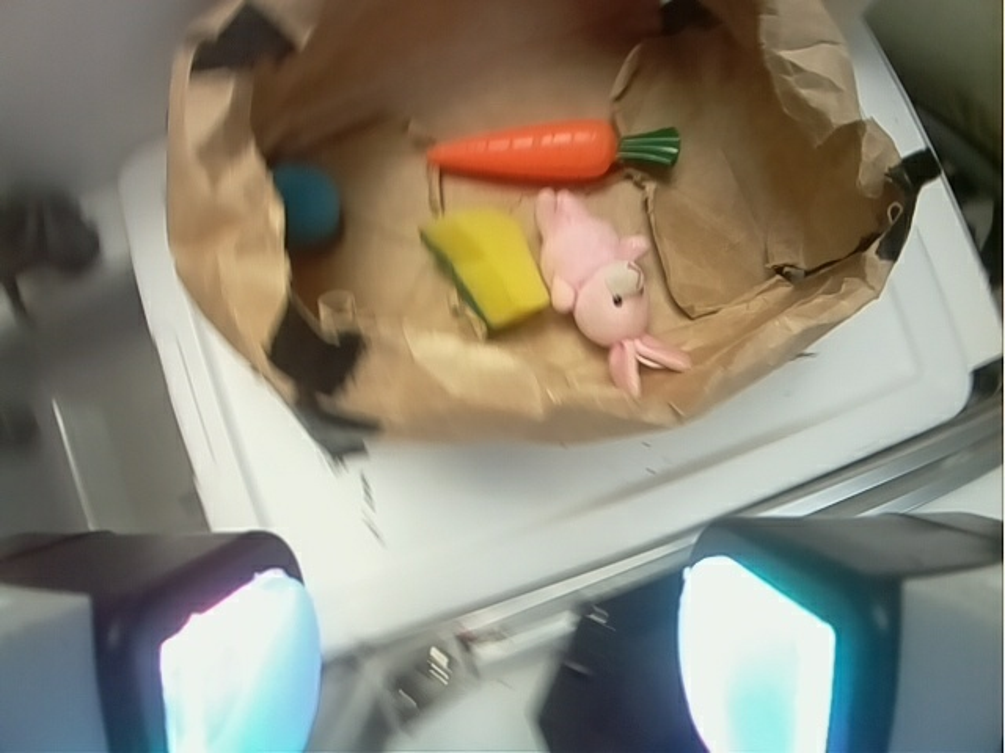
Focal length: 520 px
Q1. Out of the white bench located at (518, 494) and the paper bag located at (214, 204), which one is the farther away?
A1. The white bench

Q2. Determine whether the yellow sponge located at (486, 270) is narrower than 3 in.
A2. Yes

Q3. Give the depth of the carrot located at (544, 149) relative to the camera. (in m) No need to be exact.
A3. 0.25 m

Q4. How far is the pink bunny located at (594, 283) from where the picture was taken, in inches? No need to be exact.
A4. 9 in

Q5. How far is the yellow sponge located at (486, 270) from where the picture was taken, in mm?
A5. 239 mm

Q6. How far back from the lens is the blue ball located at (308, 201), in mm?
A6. 245 mm

